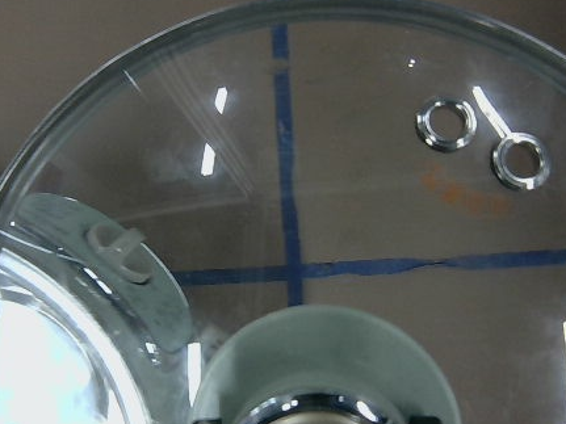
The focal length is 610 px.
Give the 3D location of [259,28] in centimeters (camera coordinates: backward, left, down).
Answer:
(-19.2, 0.7, -5.7)

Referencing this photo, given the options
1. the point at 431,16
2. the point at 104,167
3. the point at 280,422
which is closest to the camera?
the point at 280,422

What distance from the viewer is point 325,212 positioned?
38.6 centimetres

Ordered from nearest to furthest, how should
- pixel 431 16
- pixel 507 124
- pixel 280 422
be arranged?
pixel 280 422 < pixel 431 16 < pixel 507 124

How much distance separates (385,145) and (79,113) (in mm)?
228

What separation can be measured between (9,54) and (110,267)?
19.5 cm

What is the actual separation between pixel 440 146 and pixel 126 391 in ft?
0.761

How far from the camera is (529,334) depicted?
0.389m

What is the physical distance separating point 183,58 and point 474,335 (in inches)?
11.00

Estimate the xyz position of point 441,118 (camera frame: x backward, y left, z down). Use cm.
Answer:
(-36.8, -9.4, -5.5)

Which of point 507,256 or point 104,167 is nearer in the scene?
point 104,167

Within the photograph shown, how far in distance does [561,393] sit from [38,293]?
1.072ft

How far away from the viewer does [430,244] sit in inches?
15.19

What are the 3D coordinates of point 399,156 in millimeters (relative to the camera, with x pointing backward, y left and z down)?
(-381, -72, -34)

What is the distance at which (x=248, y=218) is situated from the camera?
0.387 metres

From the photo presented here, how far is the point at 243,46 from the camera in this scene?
0.340 meters

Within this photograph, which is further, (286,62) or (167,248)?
(167,248)

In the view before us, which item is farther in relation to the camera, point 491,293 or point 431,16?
point 491,293

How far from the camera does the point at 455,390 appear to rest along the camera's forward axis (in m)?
0.393

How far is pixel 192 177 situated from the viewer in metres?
0.372

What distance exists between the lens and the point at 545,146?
376mm

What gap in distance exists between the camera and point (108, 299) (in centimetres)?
25.8

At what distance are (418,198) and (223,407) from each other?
0.260 metres
